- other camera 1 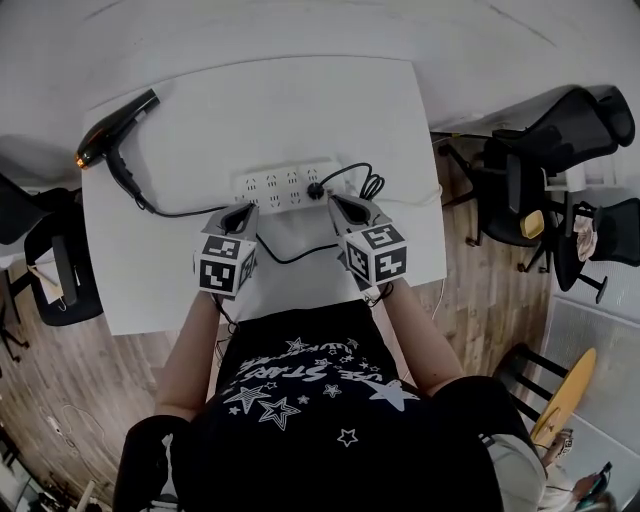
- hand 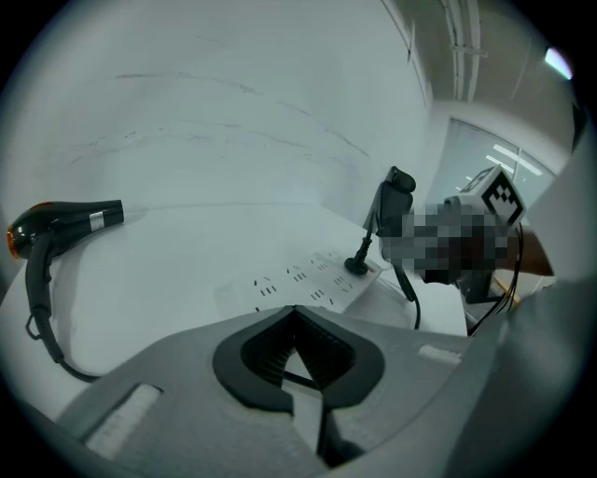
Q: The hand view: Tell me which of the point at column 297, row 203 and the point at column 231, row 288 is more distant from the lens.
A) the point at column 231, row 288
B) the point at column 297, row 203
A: B
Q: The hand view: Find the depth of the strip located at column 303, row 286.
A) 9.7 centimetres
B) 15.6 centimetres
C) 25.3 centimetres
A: B
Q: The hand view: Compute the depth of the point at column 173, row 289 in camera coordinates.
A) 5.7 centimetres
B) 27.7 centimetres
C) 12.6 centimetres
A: C
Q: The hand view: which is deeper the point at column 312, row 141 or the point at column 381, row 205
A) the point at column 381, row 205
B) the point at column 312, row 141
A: A
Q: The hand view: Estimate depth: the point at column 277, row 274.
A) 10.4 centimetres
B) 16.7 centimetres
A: B
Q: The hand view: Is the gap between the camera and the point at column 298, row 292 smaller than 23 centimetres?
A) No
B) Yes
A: B
